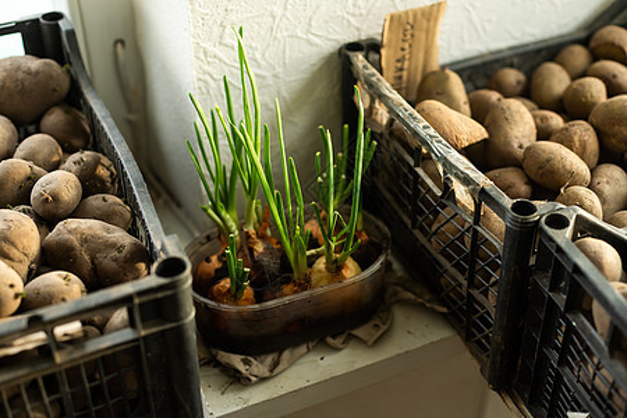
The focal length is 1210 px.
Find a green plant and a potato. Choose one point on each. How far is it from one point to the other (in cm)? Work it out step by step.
Green plant: at (266, 179), depth ≈ 118.1 cm
Potato: at (95, 252), depth ≈ 105.1 cm
Offset in the image plane ≈ 15.9 cm
Depth offset = 118.1 - 105.1 = 13.0 cm
Distance = √(offset in the image plane² + depth offset²) = √(15.9² + 13.0²) = 20.5 cm
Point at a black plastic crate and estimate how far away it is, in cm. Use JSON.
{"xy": [450, 225], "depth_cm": 116.8}
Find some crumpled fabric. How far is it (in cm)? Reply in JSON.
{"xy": [339, 342], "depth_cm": 122.1}
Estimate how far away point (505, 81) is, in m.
1.36
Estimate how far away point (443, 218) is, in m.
1.17
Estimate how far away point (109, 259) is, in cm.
104.6
